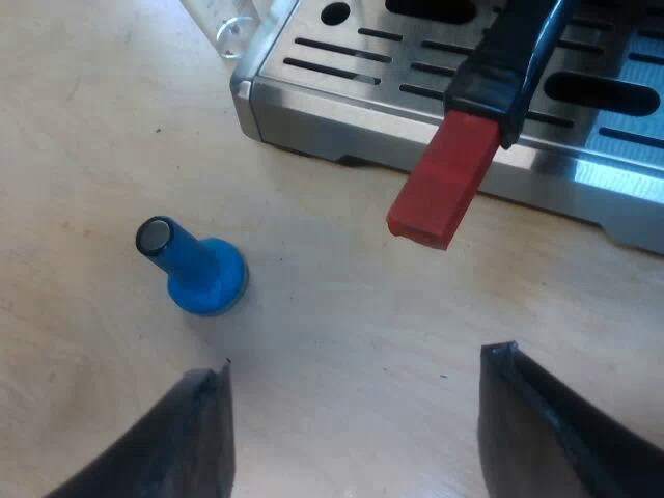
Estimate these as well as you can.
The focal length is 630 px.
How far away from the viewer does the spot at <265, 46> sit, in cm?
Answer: I'd estimate 40.2 centimetres.
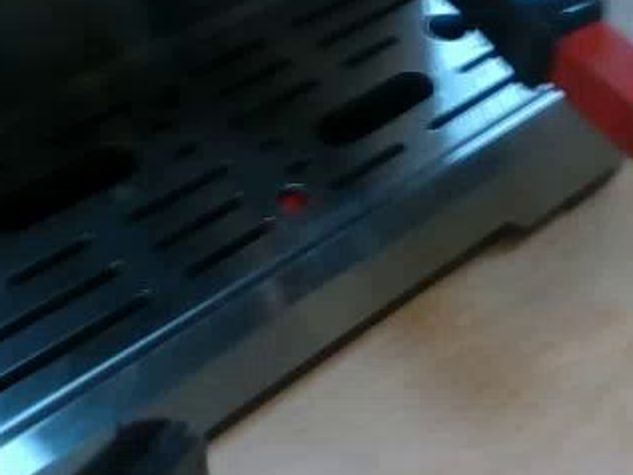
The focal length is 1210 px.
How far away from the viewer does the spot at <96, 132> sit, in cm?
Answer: I'd estimate 43.7 centimetres.
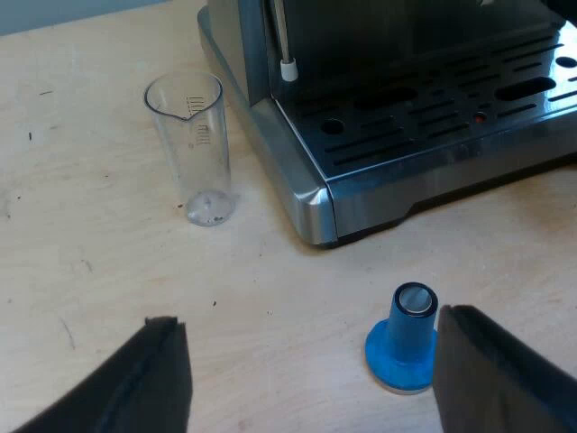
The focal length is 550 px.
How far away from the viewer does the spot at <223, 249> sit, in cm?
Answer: I'd estimate 42.6 centimetres.
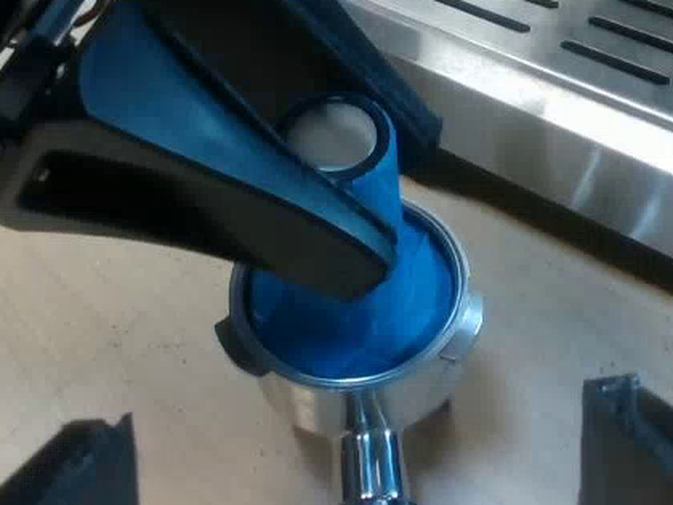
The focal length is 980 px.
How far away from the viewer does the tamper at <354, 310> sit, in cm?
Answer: I'd estimate 22.1 centimetres.
